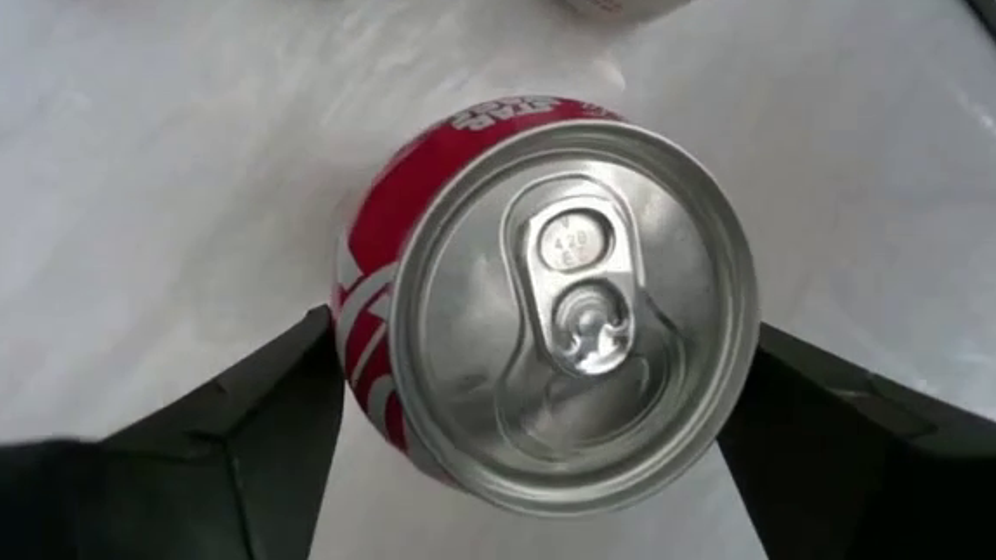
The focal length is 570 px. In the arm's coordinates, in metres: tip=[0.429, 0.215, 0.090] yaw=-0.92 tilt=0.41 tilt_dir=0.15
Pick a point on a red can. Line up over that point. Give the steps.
Red can: pixel (547, 311)
Going straight down, the gripper lands at: (525, 346)
Gap right in the picture: about -0.007 m (measured in the arm's xy plane; from this camera angle, the point appears right of the landing spot)
Gap up in the picture: about 0.010 m
Picture right, in the arm's axes = (cos(yaw), sin(yaw)) = (cos(-0.92), sin(-0.92)) = (0.606, -0.796)
Picture up, in the arm's axes = (-sin(yaw), cos(yaw)) = (0.796, 0.606)
Move = gap right * picture right + gap up * picture up = -0.007 * (0.606, -0.796) + 0.010 * (0.796, 0.606) = (0.004, 0.012) m
Target = tip + move = (0.429, 0.215) + (0.004, 0.012) = (0.433, 0.227) m
Distance to move = sqrt(0.004^2 + 0.012^2) = 0.013 m
Lined up before moving (within 0.02 m)? 0.013 < 0.02, so yes
